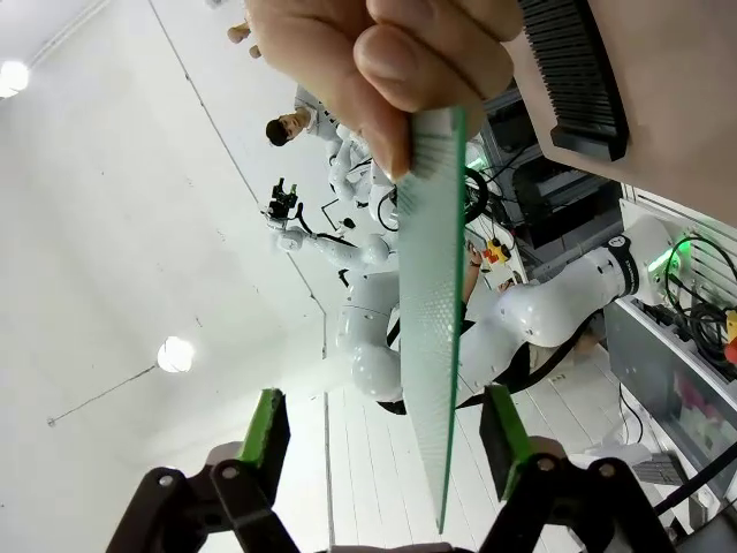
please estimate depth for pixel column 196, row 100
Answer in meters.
Estimated at 4.08 metres.
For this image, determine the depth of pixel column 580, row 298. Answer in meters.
It's roughly 0.72 metres from the lens.
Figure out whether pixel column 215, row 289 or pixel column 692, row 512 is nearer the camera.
Pixel column 692, row 512 is closer.
